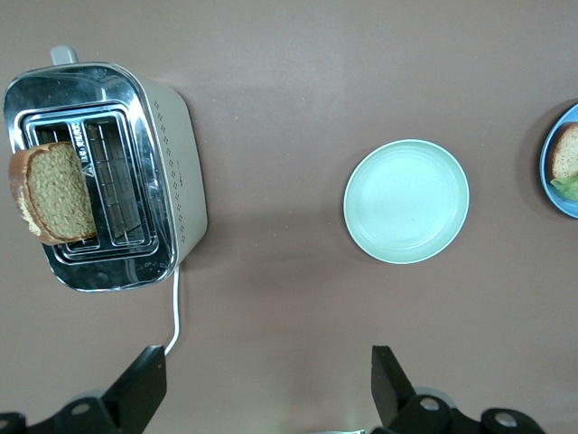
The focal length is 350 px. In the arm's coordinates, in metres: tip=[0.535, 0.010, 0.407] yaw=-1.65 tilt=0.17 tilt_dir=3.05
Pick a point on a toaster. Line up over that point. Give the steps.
Toaster: pixel (125, 122)
Spot straight below the gripper: (286, 193)
Gap right in the picture ≈ -0.162 m
Gap up in the picture ≈ 0.112 m
Picture right, in the arm's axes = (cos(yaw), sin(yaw)) = (cos(-1.65), sin(-1.65)) = (-0.079, -0.997)
Picture up, in the arm's axes = (-sin(yaw), cos(yaw)) = (0.997, -0.079)
Move = gap right * picture right + gap up * picture up = -0.162 * (-0.079, -0.997) + 0.112 * (0.997, -0.079) = (0.124, 0.153) m
New position = tip + move = (0.535, 0.010) + (0.124, 0.153) = (0.659, 0.163) m
Distance to move = sqrt(0.124^2 + 0.153^2) = 0.197 m
Lined up to begin with (within 0.02 m)? 0.197 >= 0.02, so no
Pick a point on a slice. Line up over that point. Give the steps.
Slice: pixel (49, 190)
Spot straight below the gripper: (286, 193)
Gap right in the picture ≈ -0.236 m
Gap up in the picture ≈ 0.046 m
Picture right, in the arm's axes = (cos(yaw), sin(yaw)) = (cos(-1.65), sin(-1.65)) = (-0.079, -0.997)
Picture up, in the arm's axes = (-sin(yaw), cos(yaw)) = (0.997, -0.079)
Move = gap right * picture right + gap up * picture up = -0.236 * (-0.079, -0.997) + 0.046 * (0.997, -0.079) = (0.065, 0.232) m
New position = tip + move = (0.535, 0.010) + (0.065, 0.232) = (0.600, 0.242) m
Distance to move = sqrt(0.065^2 + 0.232^2) = 0.241 m
Lined up to begin with (within 0.02 m)? 0.241 >= 0.02, so no
